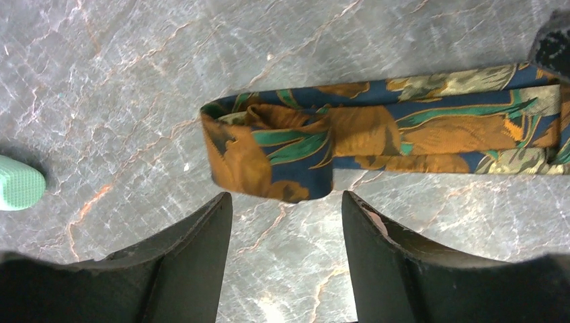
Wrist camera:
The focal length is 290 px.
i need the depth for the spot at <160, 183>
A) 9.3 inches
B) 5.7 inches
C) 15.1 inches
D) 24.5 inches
A
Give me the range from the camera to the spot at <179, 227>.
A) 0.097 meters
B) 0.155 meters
A
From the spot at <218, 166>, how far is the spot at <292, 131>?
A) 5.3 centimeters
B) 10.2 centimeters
A
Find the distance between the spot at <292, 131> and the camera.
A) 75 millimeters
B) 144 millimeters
B
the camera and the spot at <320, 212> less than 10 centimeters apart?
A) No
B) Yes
A
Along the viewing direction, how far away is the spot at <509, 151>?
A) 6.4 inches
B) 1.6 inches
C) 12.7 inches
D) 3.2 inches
A
